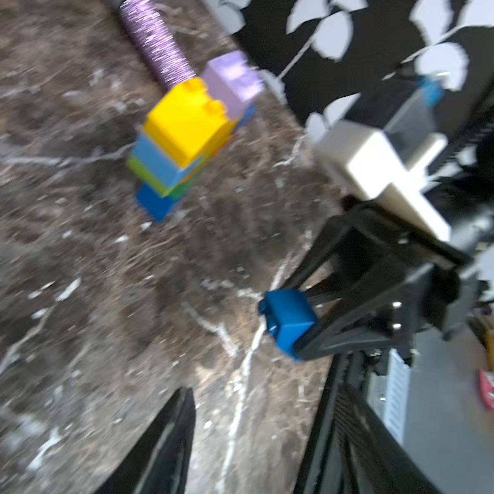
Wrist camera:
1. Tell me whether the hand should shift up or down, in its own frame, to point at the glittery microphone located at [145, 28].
up
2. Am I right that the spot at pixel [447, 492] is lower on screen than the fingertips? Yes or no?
yes
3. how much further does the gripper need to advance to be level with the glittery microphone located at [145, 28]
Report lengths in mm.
372 mm
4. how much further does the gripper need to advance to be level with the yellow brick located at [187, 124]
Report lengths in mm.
110 mm
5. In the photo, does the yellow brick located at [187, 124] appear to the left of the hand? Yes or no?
yes
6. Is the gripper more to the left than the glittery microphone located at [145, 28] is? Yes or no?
no
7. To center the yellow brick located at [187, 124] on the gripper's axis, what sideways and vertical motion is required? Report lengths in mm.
43 mm to the left, 71 mm up
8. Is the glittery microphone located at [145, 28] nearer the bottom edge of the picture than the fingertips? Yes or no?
no
